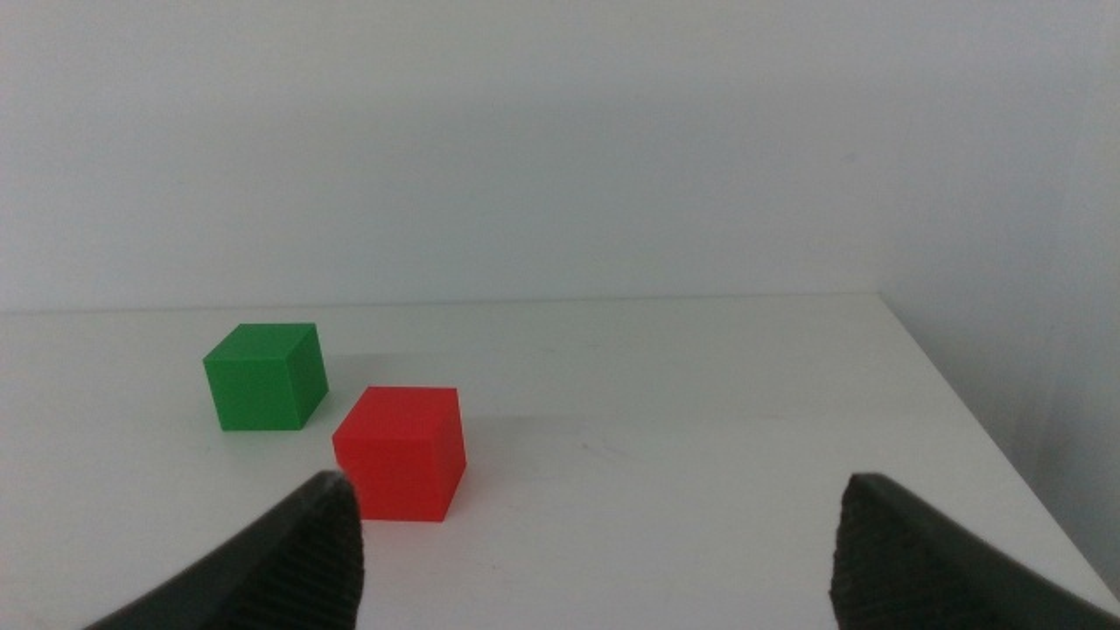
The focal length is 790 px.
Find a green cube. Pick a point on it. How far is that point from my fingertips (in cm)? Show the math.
Where the fingertips would meet: at (604, 524), depth ≈ 11.9 cm
Green cube: at (266, 373), depth ≈ 47.5 cm
Forward = object depth - fingertip depth = 47.5 - 11.9 = 35.6 cm
Right of the fingertips ≈ -18.2 cm
Down from the fingertips ≈ 0.5 cm
Distance = √(forward² + right² + down²) = √(35.6² + (-18.2)² + 0.5²) = 40.0 cm
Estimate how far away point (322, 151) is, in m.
0.62
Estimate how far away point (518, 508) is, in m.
0.41
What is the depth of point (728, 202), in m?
0.61
